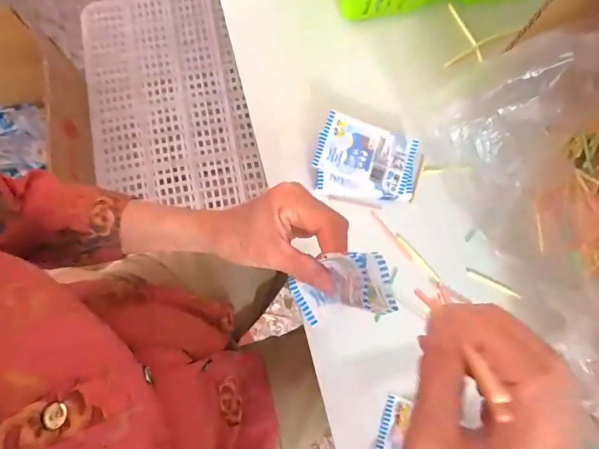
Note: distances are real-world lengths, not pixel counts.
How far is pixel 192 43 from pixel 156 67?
0.098 meters

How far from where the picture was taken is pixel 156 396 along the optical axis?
0.288m

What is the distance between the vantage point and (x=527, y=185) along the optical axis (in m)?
0.395

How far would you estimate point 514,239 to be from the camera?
39.3 centimetres

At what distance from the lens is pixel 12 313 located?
0.230 meters

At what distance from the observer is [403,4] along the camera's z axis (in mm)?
453

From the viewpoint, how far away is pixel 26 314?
23.6 centimetres

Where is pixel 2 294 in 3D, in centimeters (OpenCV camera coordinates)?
(-18.6, 4.4, 22.9)

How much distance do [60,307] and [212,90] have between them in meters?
0.671

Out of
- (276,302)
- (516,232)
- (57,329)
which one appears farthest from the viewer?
(276,302)

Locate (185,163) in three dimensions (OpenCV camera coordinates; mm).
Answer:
(-243, -130, 786)

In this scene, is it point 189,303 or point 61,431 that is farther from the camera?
point 189,303

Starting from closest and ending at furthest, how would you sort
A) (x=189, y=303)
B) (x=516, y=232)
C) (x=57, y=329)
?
(x=57, y=329) < (x=516, y=232) < (x=189, y=303)

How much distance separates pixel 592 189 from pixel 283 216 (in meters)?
0.356

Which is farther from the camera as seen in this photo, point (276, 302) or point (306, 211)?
point (276, 302)

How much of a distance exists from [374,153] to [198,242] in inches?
8.52

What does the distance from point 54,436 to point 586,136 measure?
21.34 inches

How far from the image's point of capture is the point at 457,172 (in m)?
0.417

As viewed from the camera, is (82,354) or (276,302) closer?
(82,354)

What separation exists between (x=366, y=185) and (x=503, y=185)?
15.0cm

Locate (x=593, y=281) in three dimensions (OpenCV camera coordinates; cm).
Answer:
(29.3, 5.7, 36.5)

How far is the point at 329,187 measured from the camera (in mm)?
398

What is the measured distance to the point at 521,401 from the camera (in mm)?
136
